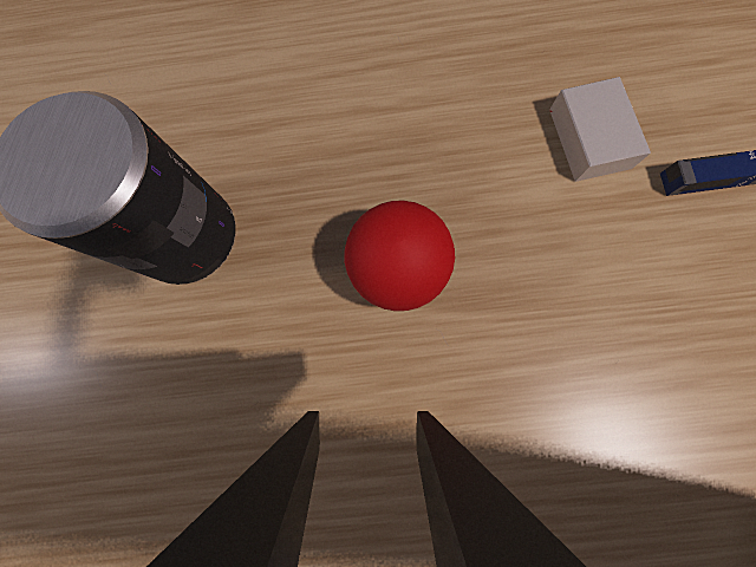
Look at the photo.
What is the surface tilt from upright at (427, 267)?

52°.

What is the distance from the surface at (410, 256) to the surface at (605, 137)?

0.17 m.

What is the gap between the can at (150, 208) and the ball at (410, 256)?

0.08 m.

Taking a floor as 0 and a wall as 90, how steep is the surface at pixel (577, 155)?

90°.

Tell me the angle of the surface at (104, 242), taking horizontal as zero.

90°.

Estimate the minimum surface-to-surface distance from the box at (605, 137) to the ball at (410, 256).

0.11 m.

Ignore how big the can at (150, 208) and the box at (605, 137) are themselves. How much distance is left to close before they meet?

0.24 m.

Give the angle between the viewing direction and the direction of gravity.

12°.

